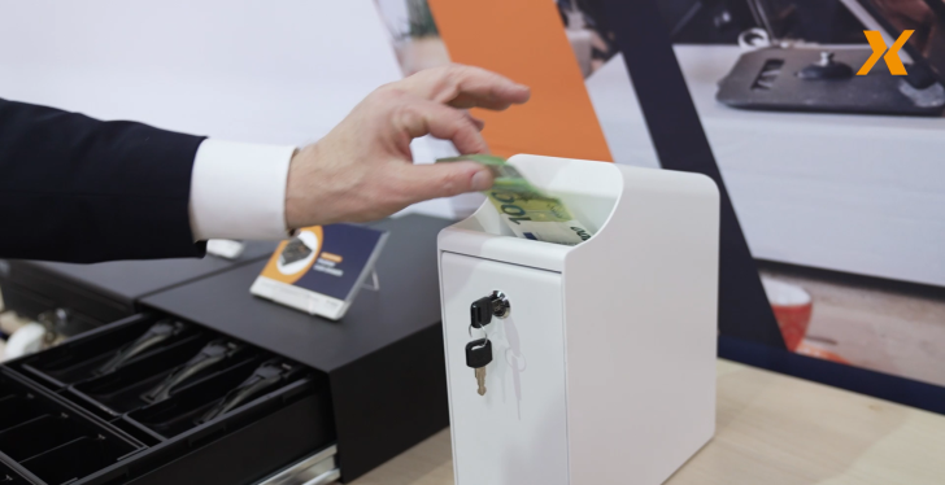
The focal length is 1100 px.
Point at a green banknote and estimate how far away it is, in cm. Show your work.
Position in the image: (527, 205)
Edges: (440, 158), (578, 243)
Size in pixels = √((578 − 440)² + (243 − 158)²) = 162 px
True size ≈ 12.0 cm
Depth = focal length × true size / size in pixels = 1100 × 12.0 / 162 = 81.5 cm
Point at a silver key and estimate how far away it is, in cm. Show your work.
Position in the image: (479, 359)
Edges: (479, 339), (480, 394)
Size in pixels = √((480 − 479)² + (394 − 339)²) = 55 px
True size ≈ 4.1 cm
Depth = focal length × true size / size in pixels = 1100 × 4.1 / 55 = 82.0 cm
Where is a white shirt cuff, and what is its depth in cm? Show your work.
Position in the image: (239, 191)
Edges: (200, 240), (275, 145)
Size in pixels = √((275 − 200)² + (240 − 145)²) = 121 px
True size ≈ 9.1 cm
Depth = focal length × true size / size in pixels = 1100 × 9.1 / 121 = 82.7 cm
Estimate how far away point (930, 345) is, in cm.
103.7
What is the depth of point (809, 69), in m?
1.033
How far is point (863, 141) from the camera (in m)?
1.023
